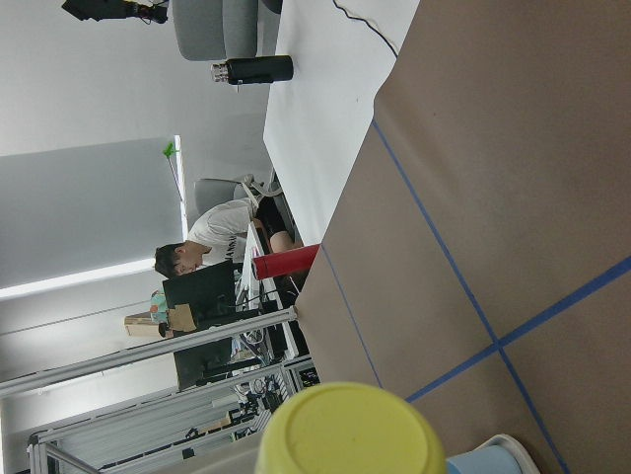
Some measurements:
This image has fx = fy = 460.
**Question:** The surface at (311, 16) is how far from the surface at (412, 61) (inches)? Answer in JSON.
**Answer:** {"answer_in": 24.2}

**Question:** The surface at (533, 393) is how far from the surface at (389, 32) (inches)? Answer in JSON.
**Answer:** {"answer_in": 25.5}

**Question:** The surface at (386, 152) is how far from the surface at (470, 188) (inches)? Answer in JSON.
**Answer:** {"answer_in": 7.8}

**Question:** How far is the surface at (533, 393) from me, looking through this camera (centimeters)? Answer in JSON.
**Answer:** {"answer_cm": 53.5}

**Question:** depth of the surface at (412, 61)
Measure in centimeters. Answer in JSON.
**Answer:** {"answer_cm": 62.1}

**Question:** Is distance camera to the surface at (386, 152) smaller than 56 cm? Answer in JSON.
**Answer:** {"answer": false}

